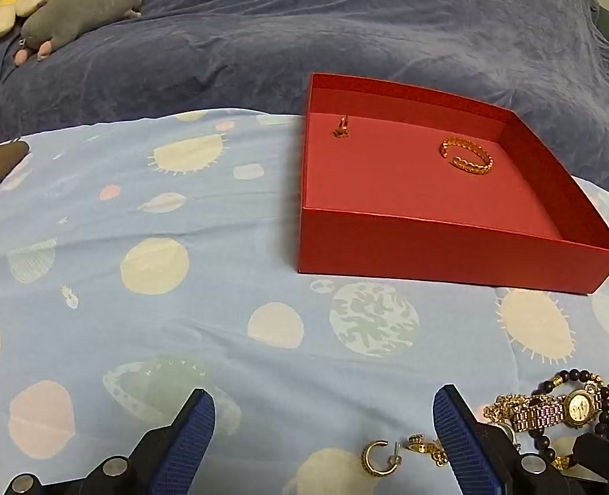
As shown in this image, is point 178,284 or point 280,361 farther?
point 178,284

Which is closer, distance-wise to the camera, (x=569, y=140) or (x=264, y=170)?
(x=264, y=170)

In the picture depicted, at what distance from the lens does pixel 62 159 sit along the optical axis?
0.968ft

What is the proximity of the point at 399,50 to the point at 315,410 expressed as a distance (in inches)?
30.89

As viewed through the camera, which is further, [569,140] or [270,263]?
[569,140]

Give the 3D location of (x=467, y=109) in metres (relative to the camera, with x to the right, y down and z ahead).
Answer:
(0.181, -0.164, 0.356)

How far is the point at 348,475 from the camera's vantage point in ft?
0.42

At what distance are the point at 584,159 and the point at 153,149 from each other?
39.20 inches

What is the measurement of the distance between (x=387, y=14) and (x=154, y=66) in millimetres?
673

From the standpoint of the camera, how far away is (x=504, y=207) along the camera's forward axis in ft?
0.93

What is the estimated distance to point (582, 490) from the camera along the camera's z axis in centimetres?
5.3

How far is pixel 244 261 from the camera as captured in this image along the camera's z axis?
0.699ft

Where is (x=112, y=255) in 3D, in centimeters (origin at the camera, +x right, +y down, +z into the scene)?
(-12.5, 0.1, 20.9)

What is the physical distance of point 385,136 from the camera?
1.144 ft

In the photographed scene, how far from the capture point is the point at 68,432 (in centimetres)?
12.8

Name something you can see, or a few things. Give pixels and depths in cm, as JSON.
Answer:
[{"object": "spotted cloth", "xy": [95, 272], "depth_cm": 19.8}]

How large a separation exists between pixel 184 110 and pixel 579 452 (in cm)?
86.1

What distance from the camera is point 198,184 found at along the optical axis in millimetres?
266
